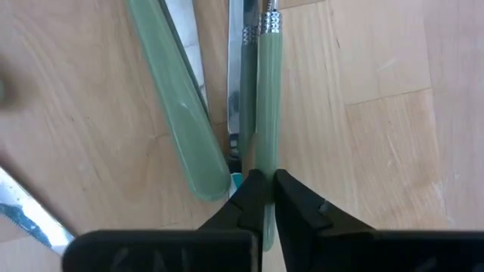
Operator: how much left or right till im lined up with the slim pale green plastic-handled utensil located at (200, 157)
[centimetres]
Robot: From here, 2.6 centimetres left.
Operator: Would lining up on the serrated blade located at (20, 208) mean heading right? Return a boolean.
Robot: false
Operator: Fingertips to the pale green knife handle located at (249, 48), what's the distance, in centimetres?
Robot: It measures 5.5 centimetres.
